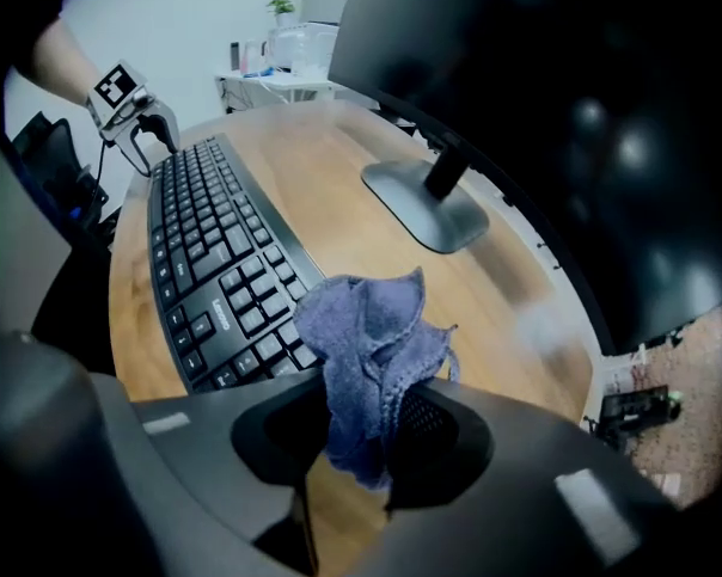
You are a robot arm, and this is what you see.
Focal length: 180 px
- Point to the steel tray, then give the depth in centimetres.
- I can't answer that: there isn't a steel tray in the photo.
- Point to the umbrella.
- I can't find the umbrella in this picture.
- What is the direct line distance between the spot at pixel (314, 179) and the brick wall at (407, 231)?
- No brick wall in view, so I can't say.
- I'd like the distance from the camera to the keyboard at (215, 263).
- 13.0 centimetres
